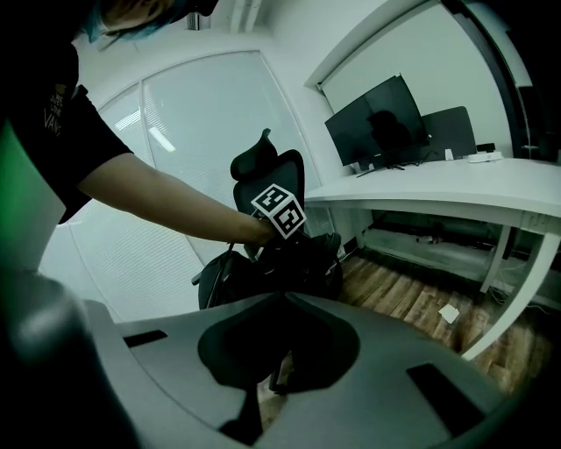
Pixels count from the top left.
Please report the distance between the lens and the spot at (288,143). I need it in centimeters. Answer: 105.6 cm
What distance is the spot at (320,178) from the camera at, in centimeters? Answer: 118.2 cm
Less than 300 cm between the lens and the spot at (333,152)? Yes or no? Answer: yes
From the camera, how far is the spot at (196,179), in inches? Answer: 33.5 in
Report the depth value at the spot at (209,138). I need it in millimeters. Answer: 840 mm
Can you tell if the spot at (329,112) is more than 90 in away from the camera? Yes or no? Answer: no
